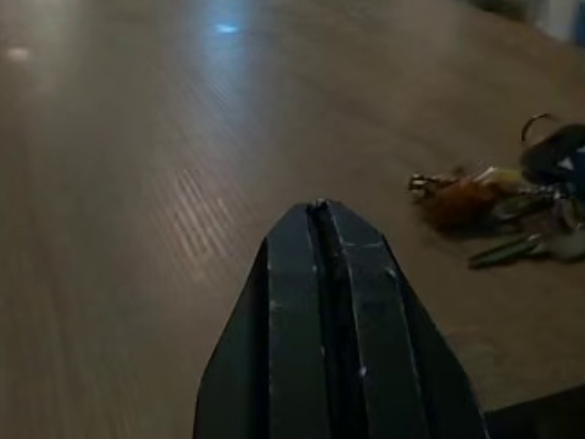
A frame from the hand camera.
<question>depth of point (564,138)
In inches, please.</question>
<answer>17 inches.</answer>
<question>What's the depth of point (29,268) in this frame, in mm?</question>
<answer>309 millimetres.</answer>
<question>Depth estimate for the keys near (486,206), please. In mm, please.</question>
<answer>362 millimetres.</answer>
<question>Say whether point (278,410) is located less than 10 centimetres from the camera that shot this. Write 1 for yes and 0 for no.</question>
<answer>1</answer>
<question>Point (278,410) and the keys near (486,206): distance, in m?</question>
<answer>0.31 metres.</answer>
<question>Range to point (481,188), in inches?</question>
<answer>14 inches.</answer>
